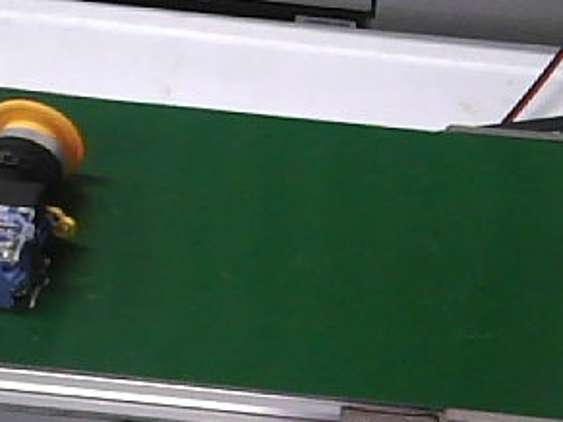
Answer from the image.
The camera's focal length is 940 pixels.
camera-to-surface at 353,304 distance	335 millimetres
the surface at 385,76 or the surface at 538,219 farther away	the surface at 385,76
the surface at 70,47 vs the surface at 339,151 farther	the surface at 70,47
